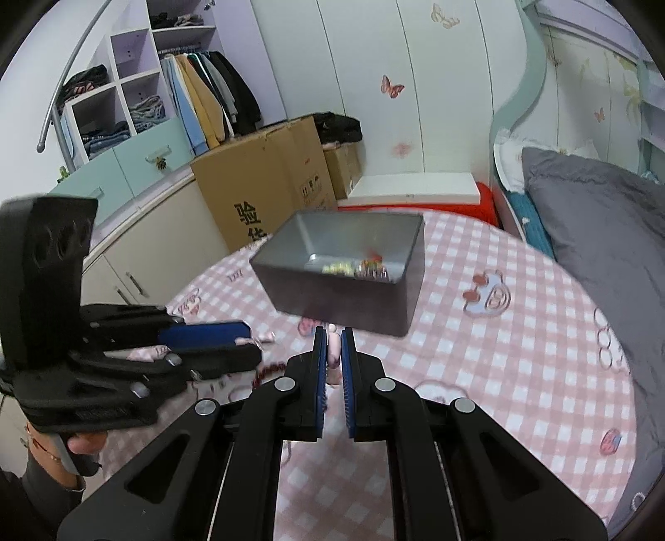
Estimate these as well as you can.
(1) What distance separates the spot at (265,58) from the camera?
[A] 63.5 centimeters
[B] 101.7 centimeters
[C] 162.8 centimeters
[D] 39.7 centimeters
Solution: B
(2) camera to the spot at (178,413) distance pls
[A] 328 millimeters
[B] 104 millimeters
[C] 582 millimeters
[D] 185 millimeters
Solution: D
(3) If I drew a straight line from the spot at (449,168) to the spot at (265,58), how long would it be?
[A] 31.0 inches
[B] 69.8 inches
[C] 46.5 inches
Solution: C
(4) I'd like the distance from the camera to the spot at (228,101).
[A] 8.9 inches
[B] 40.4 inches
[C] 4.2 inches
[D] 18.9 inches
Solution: B
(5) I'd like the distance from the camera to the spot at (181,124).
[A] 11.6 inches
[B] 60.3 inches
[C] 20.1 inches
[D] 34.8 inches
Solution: D
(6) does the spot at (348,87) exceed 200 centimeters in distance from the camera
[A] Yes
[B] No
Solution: B
